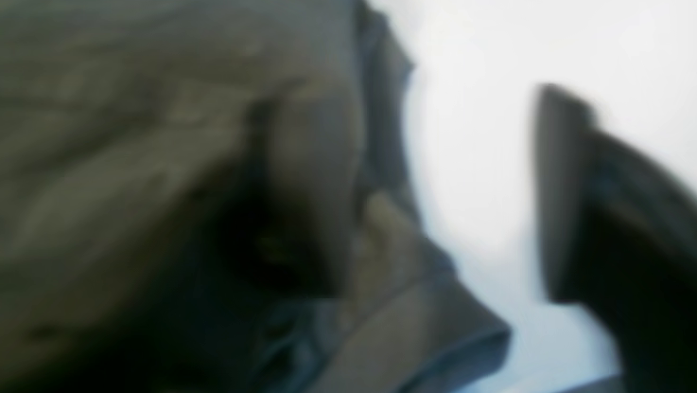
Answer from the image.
In this image, the depth of the surface at column 630, row 35 is roughly 22.5 cm.
The distance from the surface at column 638, row 26 to the surface at column 509, row 24 is 6.5 cm.
The real-world distance between the surface at column 667, row 44 and the surface at column 623, row 50 is approximately 2.3 cm.
The estimated depth of the surface at column 667, row 44 from the camera is 22.3 cm.
The depth of the surface at column 623, row 50 is 22.2 cm.
In this image, the depth of the surface at column 638, row 26 is roughly 22.6 cm.
